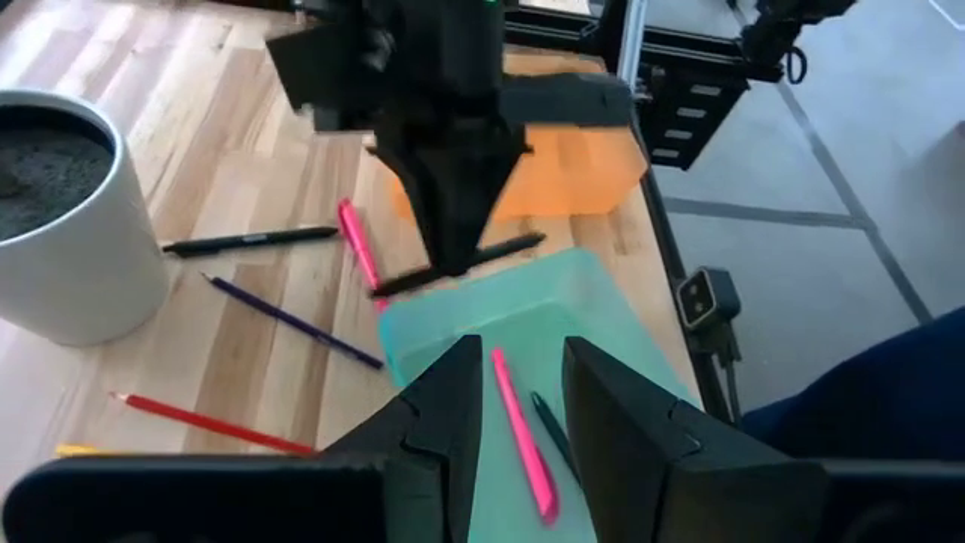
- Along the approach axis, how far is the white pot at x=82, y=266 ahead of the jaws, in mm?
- ~178 mm
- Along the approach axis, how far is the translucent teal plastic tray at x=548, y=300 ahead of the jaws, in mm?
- ~320 mm
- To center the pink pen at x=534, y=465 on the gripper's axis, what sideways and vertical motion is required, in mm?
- Right by 25 mm and down by 200 mm
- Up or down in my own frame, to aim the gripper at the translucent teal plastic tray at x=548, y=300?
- Down
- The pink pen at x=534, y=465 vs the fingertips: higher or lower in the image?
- Lower
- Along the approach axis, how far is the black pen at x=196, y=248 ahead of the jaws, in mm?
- ~302 mm
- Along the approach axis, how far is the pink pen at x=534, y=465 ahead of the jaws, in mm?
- ~195 mm
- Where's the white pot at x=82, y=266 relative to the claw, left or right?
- Left
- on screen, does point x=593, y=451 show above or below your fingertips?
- Below
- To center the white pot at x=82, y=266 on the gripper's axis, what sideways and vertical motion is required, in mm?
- Left by 254 mm and down by 39 mm
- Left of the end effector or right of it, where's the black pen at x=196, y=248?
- Left
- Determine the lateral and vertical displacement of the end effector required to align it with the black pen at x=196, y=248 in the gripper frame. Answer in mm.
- Left by 259 mm and down by 65 mm
